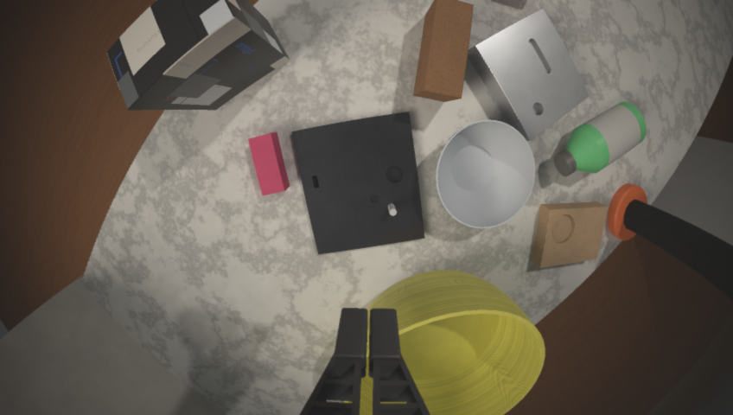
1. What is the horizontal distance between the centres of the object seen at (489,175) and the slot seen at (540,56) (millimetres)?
152
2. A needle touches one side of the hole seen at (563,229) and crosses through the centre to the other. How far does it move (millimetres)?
41
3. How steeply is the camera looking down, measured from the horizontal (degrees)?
73
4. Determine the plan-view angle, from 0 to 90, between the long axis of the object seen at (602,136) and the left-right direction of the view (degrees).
28
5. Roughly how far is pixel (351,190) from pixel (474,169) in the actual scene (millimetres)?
144
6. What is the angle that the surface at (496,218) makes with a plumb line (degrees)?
19
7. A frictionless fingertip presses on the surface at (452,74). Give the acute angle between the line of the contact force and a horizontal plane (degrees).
90
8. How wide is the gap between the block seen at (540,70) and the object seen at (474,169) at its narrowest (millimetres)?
14
